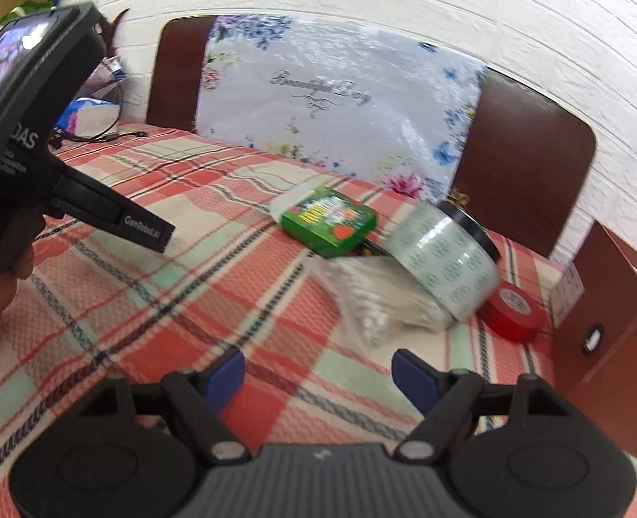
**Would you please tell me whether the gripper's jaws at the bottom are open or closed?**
They are open.

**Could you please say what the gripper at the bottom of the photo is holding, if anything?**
Nothing, it is empty.

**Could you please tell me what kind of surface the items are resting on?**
They are resting on a table covered with a plaid cloth.

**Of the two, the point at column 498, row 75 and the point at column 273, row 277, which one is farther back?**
the point at column 498, row 75

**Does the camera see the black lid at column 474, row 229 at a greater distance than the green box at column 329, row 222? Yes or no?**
no

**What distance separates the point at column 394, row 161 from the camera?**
approx. 46.1 centimetres

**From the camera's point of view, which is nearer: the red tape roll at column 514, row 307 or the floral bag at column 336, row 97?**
the red tape roll

